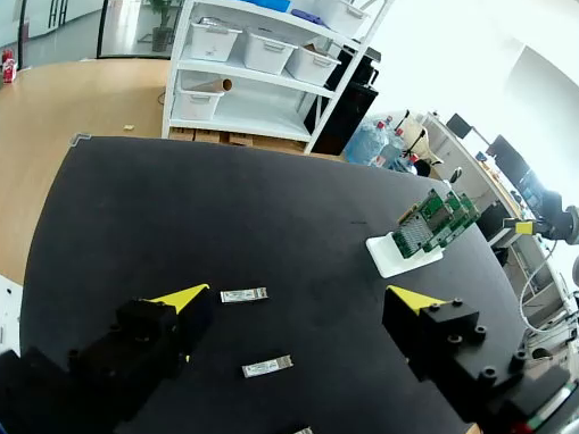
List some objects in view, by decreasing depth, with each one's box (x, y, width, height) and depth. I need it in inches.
- large water bottle: [372, 128, 33, 40]; 81.7 in
- large water bottle: [344, 116, 48, 48]; 78.6 in
- large water bottle: [347, 122, 40, 43]; 78.2 in
- white metal shelf: [171, 94, 140, 48]; 64.9 in
- white storage bin: [286, 47, 55, 39]; 54.1 in
- white storage bin: [173, 83, 51, 37]; 52.3 in
- white metal shelf: [179, 45, 154, 53]; 47.9 in
- white storage bin: [245, 28, 53, 47]; 47.9 in
- white storage bin: [190, 22, 52, 39]; 43.5 in
- white plastic stand: [366, 232, 76, 46]; 15.9 in

